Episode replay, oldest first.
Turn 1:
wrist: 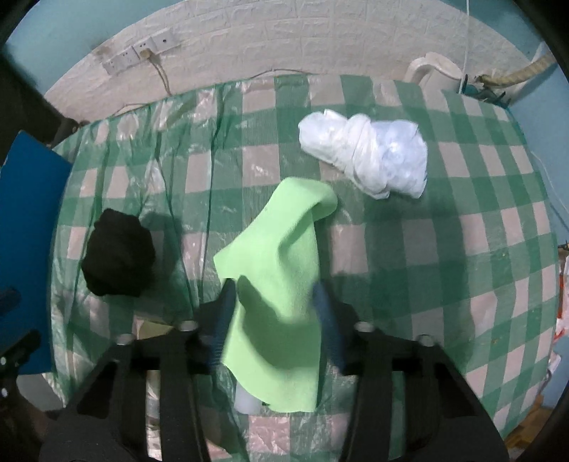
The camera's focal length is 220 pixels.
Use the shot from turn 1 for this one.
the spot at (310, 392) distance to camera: 4.3 inches
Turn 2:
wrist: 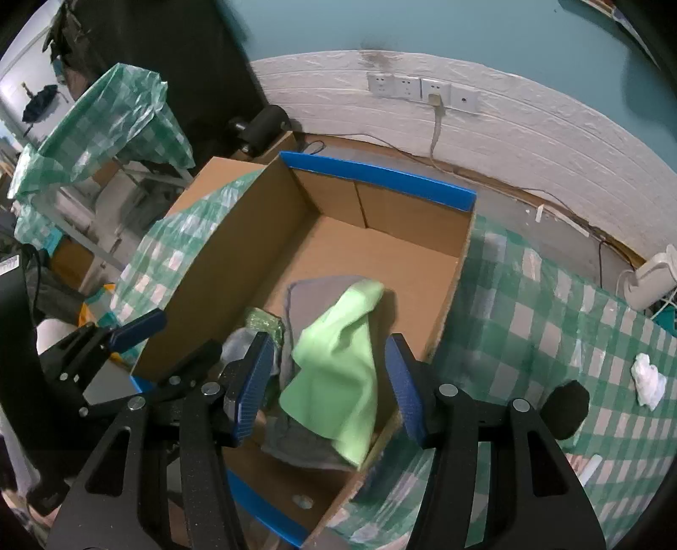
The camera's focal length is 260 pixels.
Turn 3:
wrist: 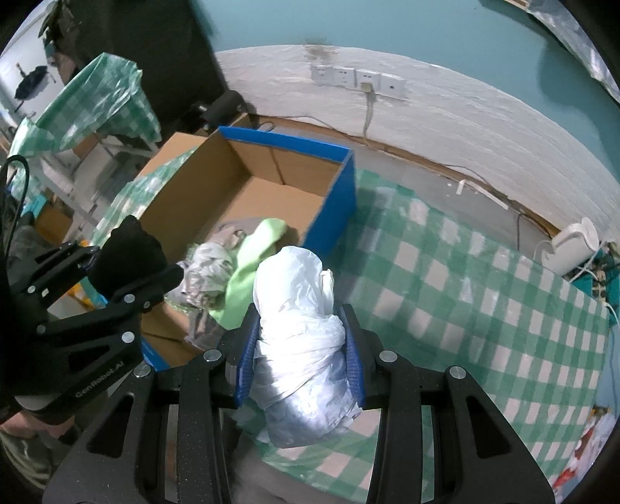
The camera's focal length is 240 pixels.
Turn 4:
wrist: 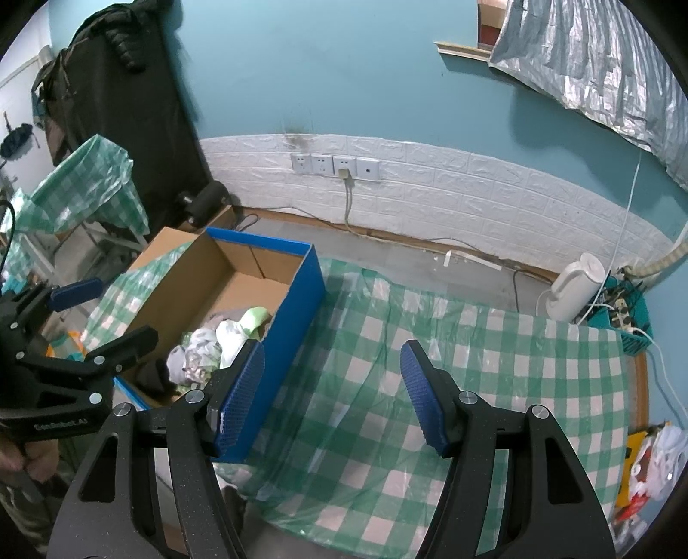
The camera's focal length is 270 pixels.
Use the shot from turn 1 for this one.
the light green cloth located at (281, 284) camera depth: 4.2 inches
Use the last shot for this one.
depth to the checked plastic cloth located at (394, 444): 11.5 inches
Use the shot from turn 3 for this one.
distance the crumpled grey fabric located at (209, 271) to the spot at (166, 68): 37.6 inches
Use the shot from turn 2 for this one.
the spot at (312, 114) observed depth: 35.6 inches
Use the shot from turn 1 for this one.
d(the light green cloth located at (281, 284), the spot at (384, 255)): 3.2 inches
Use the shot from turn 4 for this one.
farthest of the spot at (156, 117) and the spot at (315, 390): the spot at (156, 117)
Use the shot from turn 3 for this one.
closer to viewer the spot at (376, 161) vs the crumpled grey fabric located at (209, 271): the crumpled grey fabric located at (209, 271)
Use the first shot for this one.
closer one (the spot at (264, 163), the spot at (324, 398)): the spot at (324, 398)
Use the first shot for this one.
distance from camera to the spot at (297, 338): 4.3 inches
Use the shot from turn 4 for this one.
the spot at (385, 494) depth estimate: 9.6 inches
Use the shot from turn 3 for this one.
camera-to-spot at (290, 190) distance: 14.9 inches
